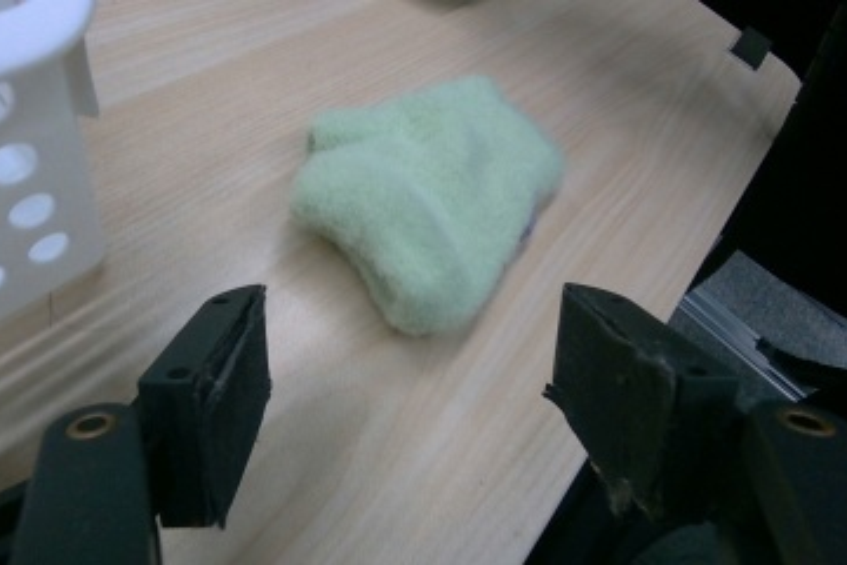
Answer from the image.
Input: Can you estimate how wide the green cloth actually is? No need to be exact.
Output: 77mm
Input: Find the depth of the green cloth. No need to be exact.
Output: 164mm
